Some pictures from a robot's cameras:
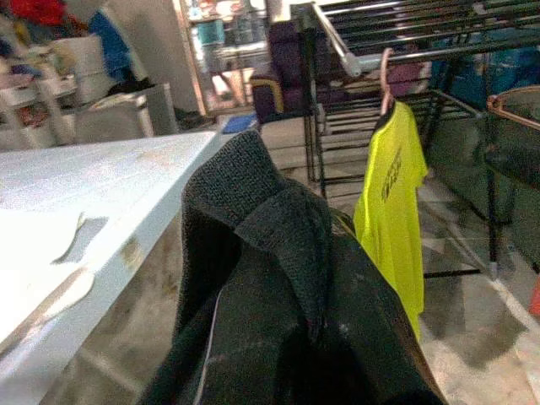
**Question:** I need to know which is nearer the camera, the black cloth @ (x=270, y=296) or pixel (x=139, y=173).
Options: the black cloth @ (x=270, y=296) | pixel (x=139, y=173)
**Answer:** the black cloth @ (x=270, y=296)

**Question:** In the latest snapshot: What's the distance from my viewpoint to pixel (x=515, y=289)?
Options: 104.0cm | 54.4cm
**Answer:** 104.0cm

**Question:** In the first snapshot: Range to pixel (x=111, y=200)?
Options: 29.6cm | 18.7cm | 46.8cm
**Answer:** 46.8cm

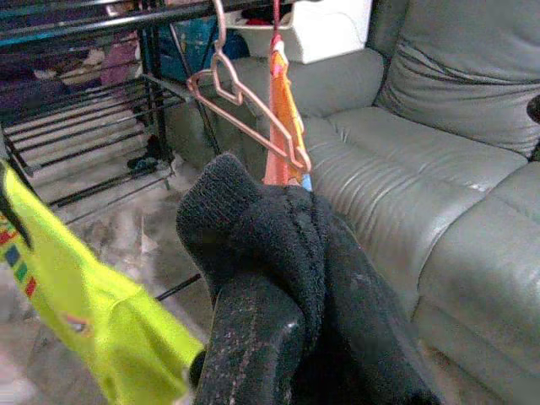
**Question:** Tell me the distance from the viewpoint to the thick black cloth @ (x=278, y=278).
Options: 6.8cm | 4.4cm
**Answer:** 6.8cm

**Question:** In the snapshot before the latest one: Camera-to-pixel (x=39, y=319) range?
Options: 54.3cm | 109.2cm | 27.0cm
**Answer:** 27.0cm

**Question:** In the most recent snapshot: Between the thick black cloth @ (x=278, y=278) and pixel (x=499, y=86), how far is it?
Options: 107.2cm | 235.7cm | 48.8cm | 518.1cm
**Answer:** 107.2cm

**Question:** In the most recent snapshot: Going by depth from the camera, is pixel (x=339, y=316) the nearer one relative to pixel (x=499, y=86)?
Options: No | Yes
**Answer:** Yes

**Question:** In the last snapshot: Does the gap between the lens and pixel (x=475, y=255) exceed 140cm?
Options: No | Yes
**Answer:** No

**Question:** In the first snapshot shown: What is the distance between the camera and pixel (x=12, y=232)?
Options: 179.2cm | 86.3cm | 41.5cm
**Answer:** 41.5cm

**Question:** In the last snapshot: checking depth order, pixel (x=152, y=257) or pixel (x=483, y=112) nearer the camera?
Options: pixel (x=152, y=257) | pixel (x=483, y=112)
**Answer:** pixel (x=483, y=112)

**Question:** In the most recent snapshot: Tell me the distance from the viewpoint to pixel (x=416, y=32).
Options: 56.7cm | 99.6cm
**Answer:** 99.6cm

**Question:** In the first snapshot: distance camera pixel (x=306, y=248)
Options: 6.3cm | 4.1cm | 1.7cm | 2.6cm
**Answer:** 6.3cm

